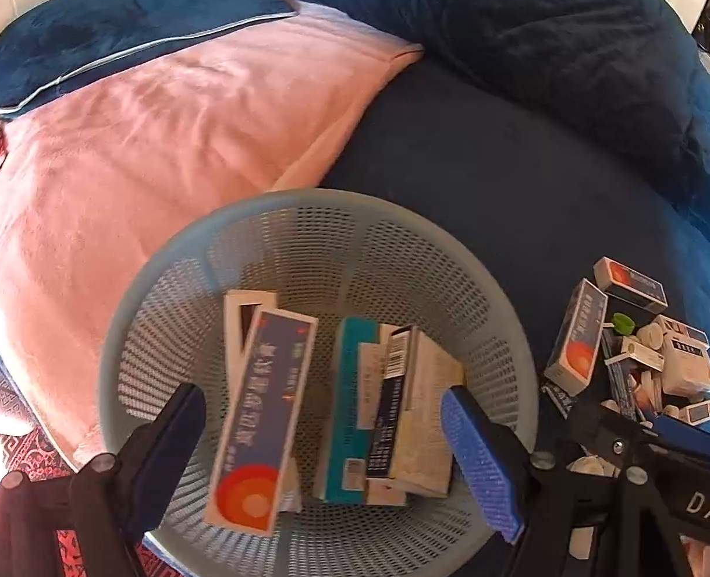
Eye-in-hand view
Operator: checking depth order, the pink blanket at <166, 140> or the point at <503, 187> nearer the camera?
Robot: The pink blanket at <166, 140>.
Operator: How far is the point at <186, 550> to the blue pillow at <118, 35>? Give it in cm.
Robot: Approx. 73.7 centimeters.
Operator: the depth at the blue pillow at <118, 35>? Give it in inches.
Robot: Approx. 16.3 inches.
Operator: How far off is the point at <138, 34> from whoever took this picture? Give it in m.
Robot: Approx. 0.438 meters.
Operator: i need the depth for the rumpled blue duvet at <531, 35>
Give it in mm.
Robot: Approx. 446 millimeters.
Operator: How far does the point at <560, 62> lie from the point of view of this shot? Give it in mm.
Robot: Approx. 441 millimeters.
